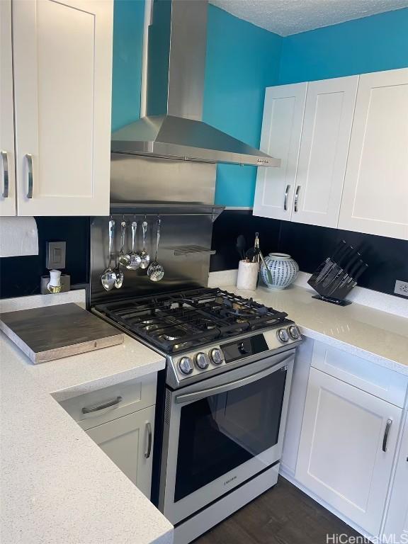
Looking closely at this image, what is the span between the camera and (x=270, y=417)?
2.06 m

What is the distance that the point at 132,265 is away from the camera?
2.05 metres

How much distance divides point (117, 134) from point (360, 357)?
146cm

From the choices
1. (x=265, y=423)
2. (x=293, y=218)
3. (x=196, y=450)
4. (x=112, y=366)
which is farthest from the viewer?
(x=293, y=218)

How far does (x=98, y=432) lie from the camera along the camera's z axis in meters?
1.49

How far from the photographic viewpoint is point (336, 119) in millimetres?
2143

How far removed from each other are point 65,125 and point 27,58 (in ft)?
0.75

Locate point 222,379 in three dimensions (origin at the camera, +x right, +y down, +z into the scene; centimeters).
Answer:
(8, 45, 171)

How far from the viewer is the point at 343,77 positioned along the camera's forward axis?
2.08m

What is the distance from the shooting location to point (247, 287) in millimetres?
2604

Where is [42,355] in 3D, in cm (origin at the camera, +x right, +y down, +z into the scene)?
(-55, 28, 141)

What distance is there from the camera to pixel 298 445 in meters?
2.14

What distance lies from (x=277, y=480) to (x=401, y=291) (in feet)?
4.03

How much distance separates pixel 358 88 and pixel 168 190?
3.52 feet

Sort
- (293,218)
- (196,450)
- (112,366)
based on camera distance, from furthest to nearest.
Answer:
(293,218) > (196,450) > (112,366)

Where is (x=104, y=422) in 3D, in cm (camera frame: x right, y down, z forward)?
(-36, 55, 150)

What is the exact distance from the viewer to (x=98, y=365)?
145 centimetres

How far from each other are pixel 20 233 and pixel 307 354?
1.45 m

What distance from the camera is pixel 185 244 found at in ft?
7.64

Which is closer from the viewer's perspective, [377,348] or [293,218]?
[377,348]

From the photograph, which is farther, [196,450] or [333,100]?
[333,100]

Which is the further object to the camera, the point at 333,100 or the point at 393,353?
the point at 333,100

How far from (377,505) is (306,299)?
111 centimetres
